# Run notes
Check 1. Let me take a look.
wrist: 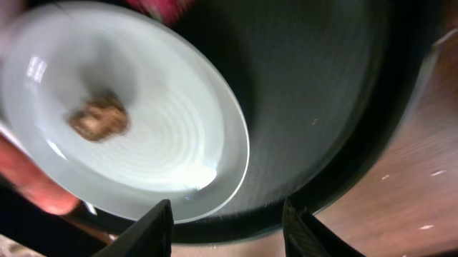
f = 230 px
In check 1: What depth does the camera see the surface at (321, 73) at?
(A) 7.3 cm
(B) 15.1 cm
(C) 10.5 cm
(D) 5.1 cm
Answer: (B) 15.1 cm
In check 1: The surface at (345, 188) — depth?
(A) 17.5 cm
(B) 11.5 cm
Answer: (A) 17.5 cm
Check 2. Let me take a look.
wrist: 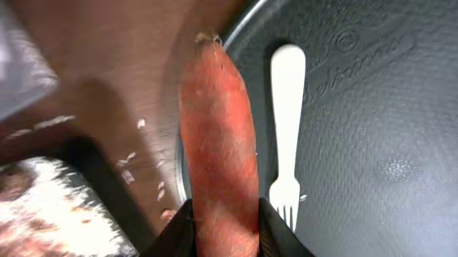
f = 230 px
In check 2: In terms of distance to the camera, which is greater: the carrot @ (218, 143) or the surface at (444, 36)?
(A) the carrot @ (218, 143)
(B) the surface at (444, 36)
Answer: (B) the surface at (444, 36)
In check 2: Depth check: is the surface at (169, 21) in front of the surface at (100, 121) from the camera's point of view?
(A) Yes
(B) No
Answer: (A) Yes
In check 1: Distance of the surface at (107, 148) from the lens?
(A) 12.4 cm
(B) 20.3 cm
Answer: (B) 20.3 cm
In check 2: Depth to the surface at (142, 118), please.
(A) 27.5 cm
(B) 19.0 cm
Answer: (B) 19.0 cm
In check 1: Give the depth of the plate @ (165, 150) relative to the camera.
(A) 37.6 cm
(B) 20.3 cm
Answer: (B) 20.3 cm
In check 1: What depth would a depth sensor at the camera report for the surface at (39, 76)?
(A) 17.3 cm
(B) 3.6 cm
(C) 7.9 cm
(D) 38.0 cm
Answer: (A) 17.3 cm
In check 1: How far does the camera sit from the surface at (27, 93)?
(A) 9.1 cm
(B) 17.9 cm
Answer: (B) 17.9 cm
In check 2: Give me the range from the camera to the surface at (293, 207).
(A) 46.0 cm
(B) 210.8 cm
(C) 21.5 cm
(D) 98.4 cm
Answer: (C) 21.5 cm
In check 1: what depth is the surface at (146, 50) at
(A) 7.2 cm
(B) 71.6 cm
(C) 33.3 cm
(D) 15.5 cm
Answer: (D) 15.5 cm
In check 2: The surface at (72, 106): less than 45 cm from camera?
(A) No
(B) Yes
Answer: (B) Yes
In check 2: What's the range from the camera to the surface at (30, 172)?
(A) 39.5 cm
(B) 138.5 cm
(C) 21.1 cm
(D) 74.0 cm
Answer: (C) 21.1 cm
